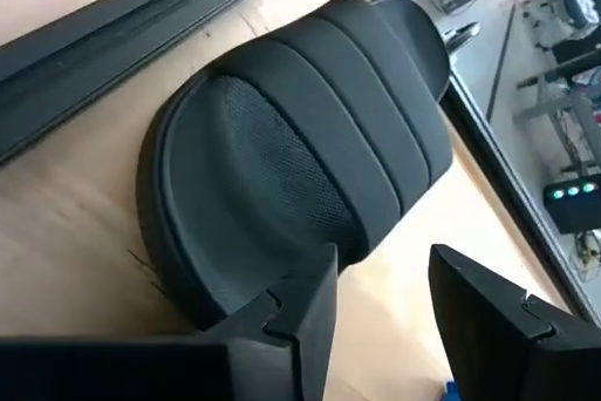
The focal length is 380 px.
Aligning the fingers with the mid-height black slide seen at (296, 160), as seen in the wrist camera, takes a vertical move of 0.02 m up.
To grasp the mid-height black slide seen at (296, 160), the jaws have to slide left.
The image puts the mid-height black slide seen at (296, 160) at a depth of 0.14 m.
